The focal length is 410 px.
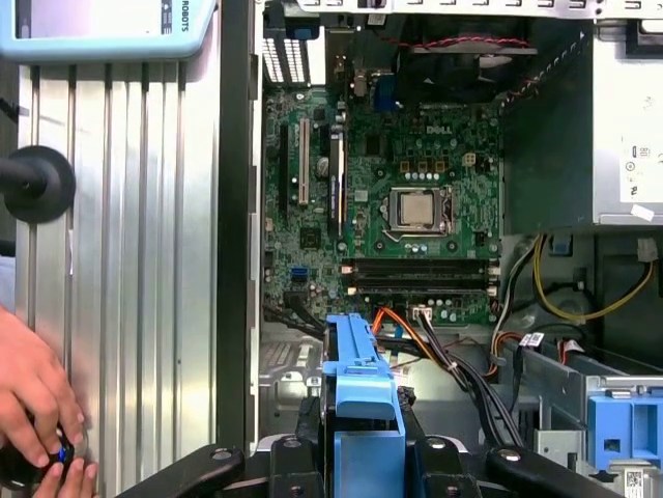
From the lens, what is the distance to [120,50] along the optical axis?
0.41m

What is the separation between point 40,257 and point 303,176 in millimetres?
300

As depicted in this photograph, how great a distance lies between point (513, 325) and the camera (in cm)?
43.2

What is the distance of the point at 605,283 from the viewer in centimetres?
41.7

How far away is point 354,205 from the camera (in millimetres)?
426

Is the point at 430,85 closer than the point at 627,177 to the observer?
No

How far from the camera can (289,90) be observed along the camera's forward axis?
427 millimetres

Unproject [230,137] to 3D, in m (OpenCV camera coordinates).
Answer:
(-0.065, -0.077, 0.269)

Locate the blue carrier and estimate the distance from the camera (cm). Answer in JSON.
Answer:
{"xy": [363, 398], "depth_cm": 12.2}

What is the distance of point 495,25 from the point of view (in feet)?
0.92

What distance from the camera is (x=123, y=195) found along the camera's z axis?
44.5cm

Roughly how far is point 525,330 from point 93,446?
47.8cm

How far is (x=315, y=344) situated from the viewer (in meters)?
0.41

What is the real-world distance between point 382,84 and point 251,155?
0.19 metres

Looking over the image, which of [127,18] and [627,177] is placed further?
[127,18]

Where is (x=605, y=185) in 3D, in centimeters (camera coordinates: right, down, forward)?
(19.3, -4.9, 28.4)

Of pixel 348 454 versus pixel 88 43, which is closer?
pixel 348 454

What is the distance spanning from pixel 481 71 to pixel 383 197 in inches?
5.84
